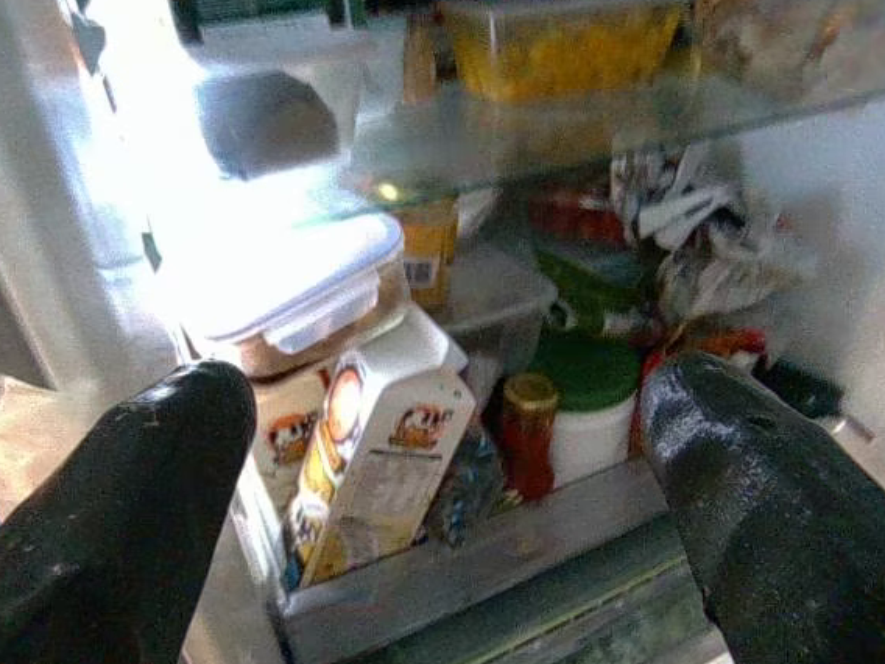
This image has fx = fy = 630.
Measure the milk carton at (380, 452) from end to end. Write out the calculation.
Actual span ≈ 18.9 cm
Endpoints: (336, 575), (429, 320)
Span in the image = √((429 − 336)² + (575 − 320)²) = 271 px
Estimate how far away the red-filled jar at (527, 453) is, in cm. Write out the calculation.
Actual span ≈ 9.6 cm
Endpoints: (525, 497), (532, 375)
Span in the image = √((532 − 525)² + (497 − 375)²) = 122 px
Depth = focal length × actual span / span in the image = 630 × 9.6 / 122 = 49.6 cm
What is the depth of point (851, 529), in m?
0.062
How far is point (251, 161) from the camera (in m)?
0.331
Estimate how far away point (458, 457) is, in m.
0.441
